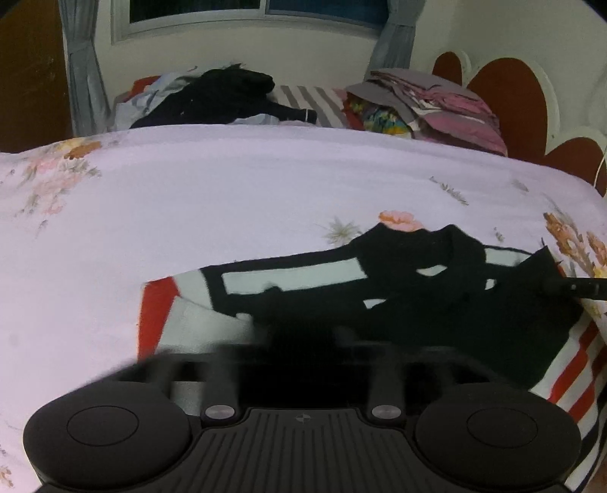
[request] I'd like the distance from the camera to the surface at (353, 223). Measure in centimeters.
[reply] approximately 27.0 centimeters
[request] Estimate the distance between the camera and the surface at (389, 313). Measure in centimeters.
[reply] approximately 20.2 centimeters
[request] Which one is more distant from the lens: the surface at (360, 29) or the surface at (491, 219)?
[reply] the surface at (360, 29)
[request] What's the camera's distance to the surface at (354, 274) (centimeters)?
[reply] approximately 22.2 centimeters
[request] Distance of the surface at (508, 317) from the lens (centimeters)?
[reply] approximately 20.8 centimeters
